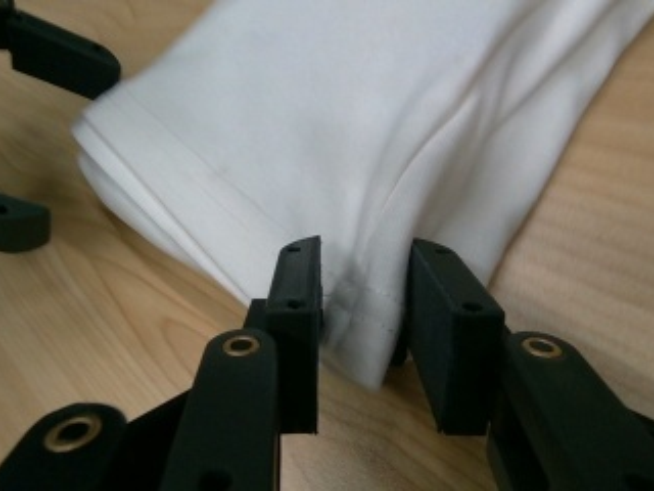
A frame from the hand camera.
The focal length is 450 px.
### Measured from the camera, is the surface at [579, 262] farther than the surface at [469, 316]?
yes

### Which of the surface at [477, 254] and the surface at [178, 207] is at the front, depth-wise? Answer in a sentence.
The surface at [477, 254] is closer to the camera.

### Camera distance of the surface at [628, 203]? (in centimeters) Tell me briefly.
11.8 cm from the camera.

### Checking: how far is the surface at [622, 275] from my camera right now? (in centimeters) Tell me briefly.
Approximately 11.1 cm.

